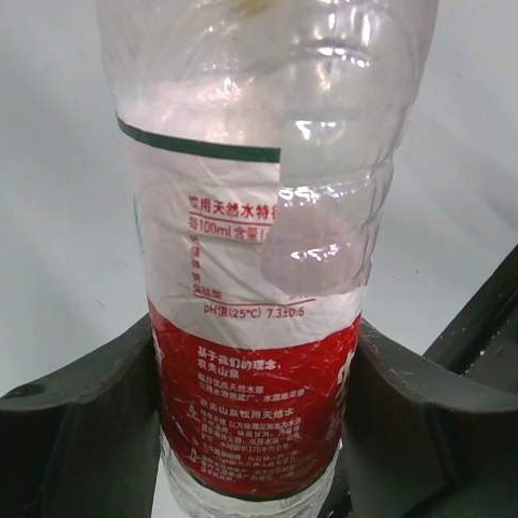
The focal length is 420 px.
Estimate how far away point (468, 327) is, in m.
0.41
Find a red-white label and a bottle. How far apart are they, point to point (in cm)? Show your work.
Red-white label: pixel (245, 426), depth ≈ 9.2 cm
Bottle: pixel (261, 108), depth ≈ 6.4 cm
Difference in the image plane ≈ 5.9 cm
Depth difference = 9.2 − 6.4 = 2.8 cm
Straight-line distance = √(difference in the image plane² + depth difference²) = √(5.9² + 2.8²) = 6.5 cm
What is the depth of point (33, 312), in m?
0.37
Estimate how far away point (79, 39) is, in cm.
44.7
